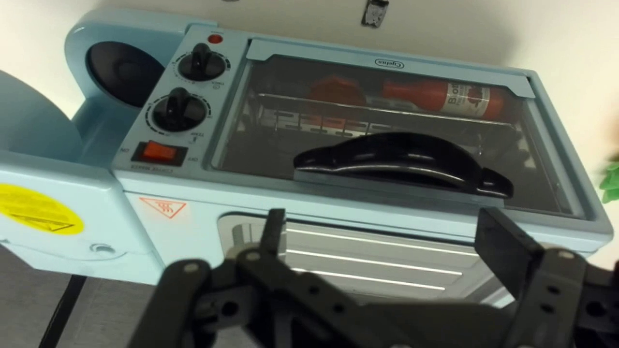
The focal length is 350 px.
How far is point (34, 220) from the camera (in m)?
0.262
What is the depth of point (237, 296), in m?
0.114
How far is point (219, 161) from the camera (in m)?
0.233
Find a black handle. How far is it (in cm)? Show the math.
Location: (411, 158)
Endpoints: (402, 183), (409, 133)
Span in pixels = √((409 - 402)² + (183 - 133)²) = 50 px
Physical span ≈ 3.1 cm
Depth = focal length × physical span / span in pixels = 350 × 3.1 / 50 = 21.7 cm
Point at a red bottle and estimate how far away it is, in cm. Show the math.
Location: (454, 98)
Endpoints: (383, 88), (503, 105)
Span in pixels = √((503 - 383)² + (105 - 88)²) = 121 px
Physical span ≈ 10.0 cm
Depth = focal length × physical span / span in pixels = 350 × 10.0 / 121 = 28.9 cm
